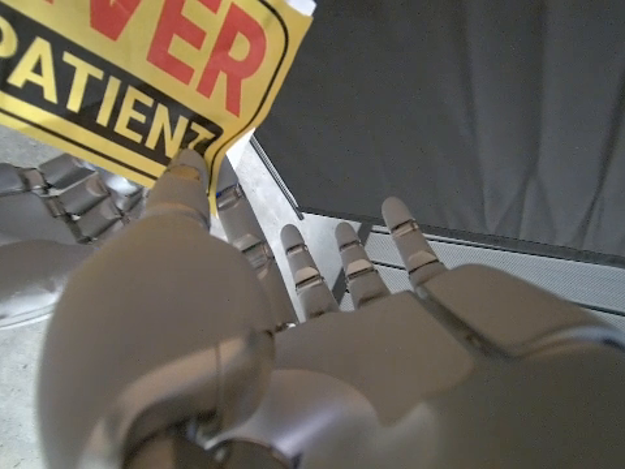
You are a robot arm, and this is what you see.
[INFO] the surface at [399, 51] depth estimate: 503 mm
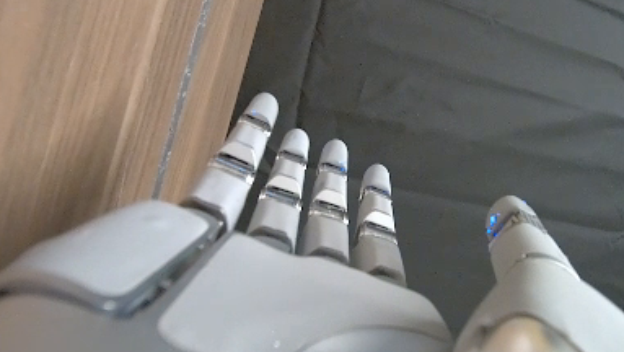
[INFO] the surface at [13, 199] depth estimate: 146 mm
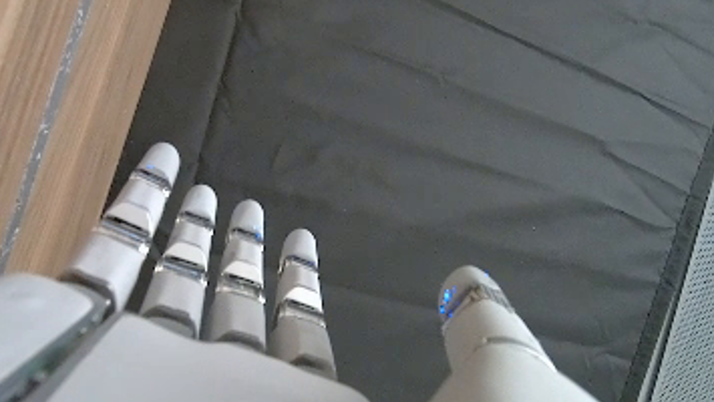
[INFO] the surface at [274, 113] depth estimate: 569 mm
